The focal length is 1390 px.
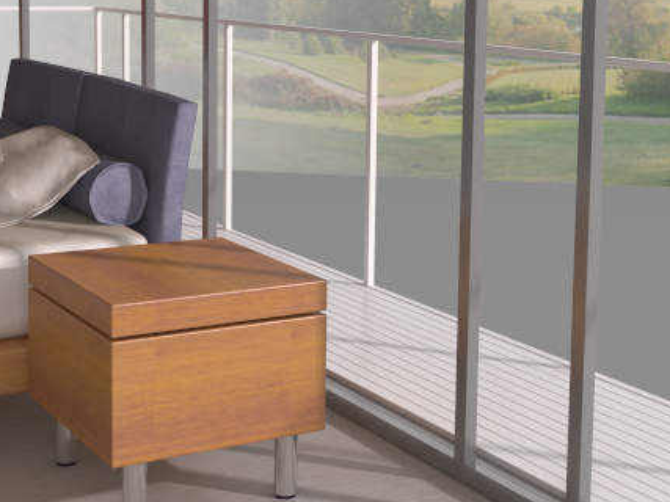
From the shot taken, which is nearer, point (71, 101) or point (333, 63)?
point (71, 101)

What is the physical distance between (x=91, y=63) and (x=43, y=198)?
848 inches

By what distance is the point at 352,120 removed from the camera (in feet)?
80.5

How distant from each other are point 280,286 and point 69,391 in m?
0.59

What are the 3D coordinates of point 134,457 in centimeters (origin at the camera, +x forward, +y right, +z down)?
(333, -46, 48)

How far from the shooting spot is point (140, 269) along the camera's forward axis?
3.61m

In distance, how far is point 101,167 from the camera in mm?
4178

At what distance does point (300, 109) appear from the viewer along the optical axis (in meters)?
24.7

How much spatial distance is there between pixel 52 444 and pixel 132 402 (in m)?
0.79

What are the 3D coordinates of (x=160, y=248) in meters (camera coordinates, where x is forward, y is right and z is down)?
(3.86, -0.47, -0.01)

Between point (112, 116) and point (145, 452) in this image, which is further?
point (112, 116)

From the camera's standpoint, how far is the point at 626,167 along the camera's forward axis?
23.8 metres

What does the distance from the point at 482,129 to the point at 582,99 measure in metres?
0.40

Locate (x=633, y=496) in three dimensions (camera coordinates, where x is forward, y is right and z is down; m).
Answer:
(3.42, 0.73, 0.60)

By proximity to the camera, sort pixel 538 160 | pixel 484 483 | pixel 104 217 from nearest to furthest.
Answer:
pixel 484 483, pixel 104 217, pixel 538 160

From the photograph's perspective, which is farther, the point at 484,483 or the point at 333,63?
the point at 333,63

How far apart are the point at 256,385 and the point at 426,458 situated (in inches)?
24.9

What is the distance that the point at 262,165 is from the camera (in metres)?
25.0

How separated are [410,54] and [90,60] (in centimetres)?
581

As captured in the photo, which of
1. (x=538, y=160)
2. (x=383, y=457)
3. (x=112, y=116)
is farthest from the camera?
(x=538, y=160)

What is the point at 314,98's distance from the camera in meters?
24.6

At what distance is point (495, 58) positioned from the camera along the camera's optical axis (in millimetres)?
23875

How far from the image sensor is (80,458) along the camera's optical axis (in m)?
3.89
